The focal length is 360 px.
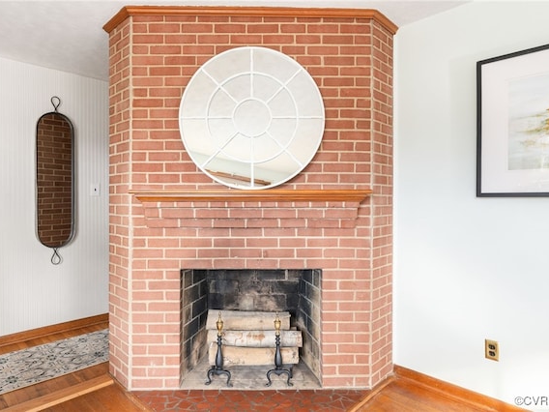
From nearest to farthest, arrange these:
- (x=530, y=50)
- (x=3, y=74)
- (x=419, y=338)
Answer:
(x=530, y=50), (x=419, y=338), (x=3, y=74)

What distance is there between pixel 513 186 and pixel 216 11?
1842 millimetres

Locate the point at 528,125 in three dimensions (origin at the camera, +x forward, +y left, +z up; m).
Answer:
(1.85, -1.28, 0.41)

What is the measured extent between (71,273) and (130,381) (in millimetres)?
1480

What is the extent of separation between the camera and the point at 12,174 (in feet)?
9.23

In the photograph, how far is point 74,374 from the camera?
232 cm

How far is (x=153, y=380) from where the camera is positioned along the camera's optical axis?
81.6 inches

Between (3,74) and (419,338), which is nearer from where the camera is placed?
(419,338)

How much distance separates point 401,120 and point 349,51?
552 millimetres

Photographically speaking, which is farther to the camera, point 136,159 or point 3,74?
point 3,74

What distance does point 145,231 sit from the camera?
2057 millimetres

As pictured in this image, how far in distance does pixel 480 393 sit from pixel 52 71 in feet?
12.6

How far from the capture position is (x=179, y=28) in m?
2.01

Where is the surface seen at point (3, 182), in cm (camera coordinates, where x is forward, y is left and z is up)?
(277, 214, 19)

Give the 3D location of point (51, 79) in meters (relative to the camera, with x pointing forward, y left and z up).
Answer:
(3.00, 1.89, 1.07)

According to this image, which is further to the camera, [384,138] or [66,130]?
[66,130]

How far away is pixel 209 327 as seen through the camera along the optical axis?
2354 mm

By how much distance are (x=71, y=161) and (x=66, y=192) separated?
28cm

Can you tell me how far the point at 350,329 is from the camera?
2.10 m

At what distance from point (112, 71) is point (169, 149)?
0.67 meters

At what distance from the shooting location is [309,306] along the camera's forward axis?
2.34m

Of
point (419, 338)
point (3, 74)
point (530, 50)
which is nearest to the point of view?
point (530, 50)

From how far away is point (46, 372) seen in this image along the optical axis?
92.1 inches
